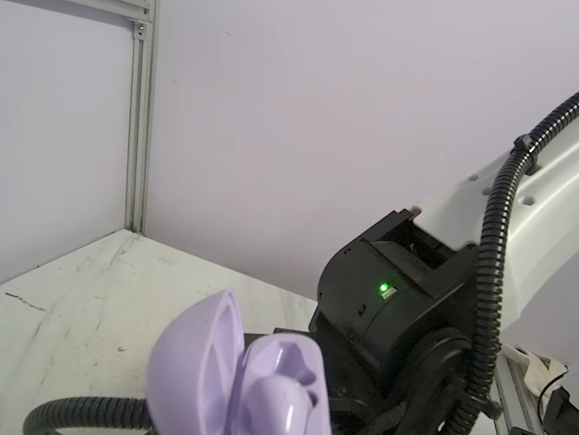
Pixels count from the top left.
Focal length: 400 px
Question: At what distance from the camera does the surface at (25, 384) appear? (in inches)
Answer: 16.9 inches.

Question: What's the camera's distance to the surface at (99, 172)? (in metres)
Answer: 0.753 metres.

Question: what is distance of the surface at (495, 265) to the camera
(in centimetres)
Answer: 17.8 centimetres.

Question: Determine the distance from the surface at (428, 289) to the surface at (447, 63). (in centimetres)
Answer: 54.7 centimetres.

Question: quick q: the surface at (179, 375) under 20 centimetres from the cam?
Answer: Yes.

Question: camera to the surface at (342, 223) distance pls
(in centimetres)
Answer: 74.5 centimetres.

